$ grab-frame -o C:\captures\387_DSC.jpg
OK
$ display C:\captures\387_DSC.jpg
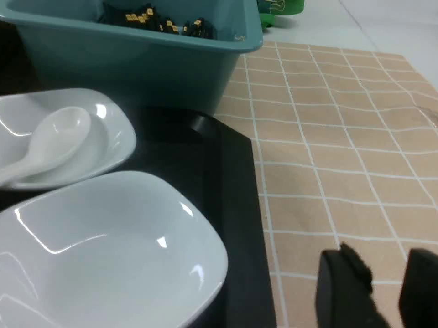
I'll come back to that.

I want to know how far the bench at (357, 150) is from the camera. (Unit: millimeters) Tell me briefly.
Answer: That's 374 millimeters.
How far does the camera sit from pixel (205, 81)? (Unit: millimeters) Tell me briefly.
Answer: That's 349 millimeters.
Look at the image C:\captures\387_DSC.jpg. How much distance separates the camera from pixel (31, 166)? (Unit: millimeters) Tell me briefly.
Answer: I'd estimate 282 millimeters.
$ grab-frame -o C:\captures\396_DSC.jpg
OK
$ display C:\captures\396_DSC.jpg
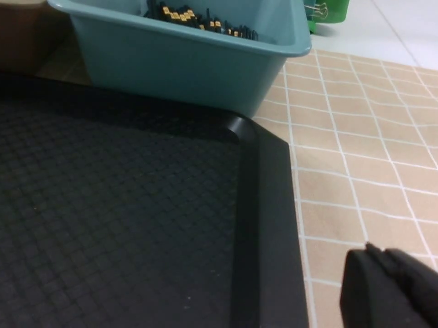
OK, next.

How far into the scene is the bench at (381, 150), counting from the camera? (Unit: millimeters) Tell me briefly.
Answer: Approximately 386 millimeters.
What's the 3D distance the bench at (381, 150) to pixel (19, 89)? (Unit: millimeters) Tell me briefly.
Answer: Just about 332 millimeters.
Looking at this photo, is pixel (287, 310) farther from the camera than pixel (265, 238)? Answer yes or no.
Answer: no
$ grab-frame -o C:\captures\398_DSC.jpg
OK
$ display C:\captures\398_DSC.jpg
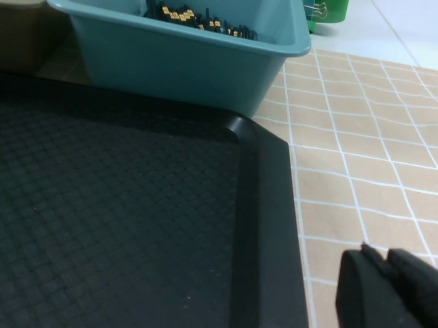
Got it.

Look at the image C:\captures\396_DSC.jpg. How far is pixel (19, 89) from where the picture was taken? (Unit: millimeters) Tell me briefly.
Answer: 371 millimeters from the camera.
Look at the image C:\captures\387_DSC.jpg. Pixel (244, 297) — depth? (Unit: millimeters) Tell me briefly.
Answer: It's roughly 222 millimeters from the lens.
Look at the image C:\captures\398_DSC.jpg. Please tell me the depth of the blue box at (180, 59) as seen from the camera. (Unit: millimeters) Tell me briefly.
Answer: It's 338 millimeters away.
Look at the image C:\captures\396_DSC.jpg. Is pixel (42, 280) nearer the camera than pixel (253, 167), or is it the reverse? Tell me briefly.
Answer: Going with pixel (42, 280).
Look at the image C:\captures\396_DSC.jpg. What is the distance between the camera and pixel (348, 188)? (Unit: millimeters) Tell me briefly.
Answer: The depth is 340 millimeters.
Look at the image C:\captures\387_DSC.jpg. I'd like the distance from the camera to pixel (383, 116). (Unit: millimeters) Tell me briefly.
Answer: Estimated at 420 millimeters.
